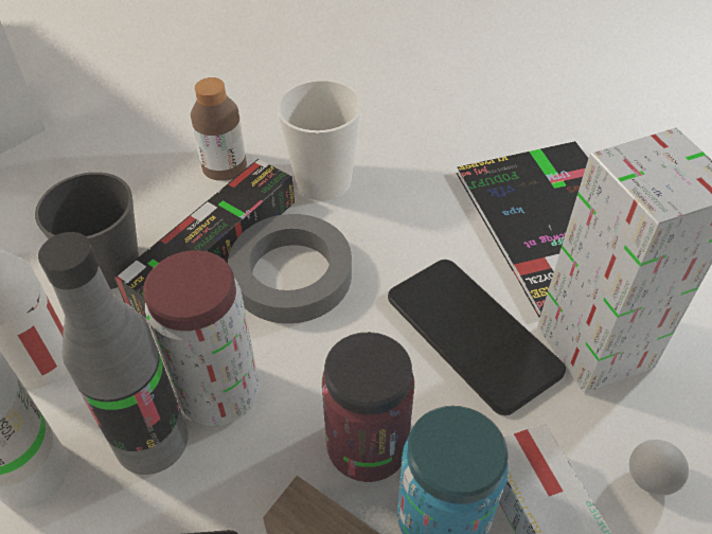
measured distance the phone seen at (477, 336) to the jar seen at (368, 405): 7.6 inches
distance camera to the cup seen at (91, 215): 27.7 inches
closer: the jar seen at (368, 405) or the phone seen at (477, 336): the jar
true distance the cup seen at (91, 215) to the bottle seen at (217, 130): 5.9 inches
